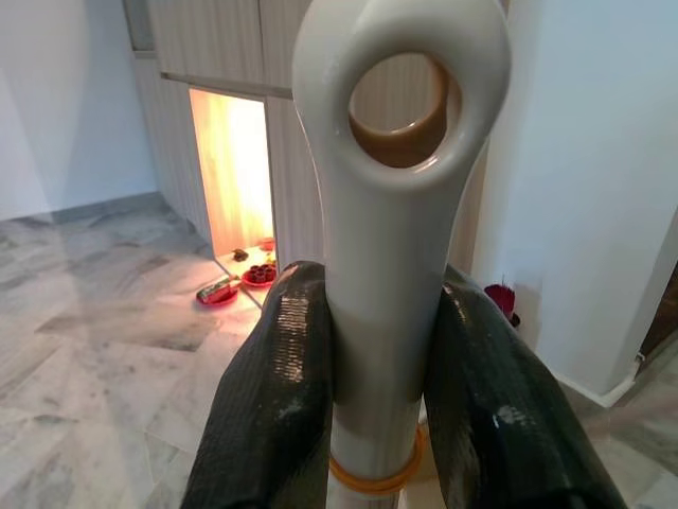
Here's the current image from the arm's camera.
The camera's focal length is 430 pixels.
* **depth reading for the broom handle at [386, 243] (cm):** 6.4
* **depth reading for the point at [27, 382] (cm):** 118.3
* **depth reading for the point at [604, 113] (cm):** 84.8
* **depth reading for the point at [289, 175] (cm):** 107.6
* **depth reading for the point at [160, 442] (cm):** 100.9
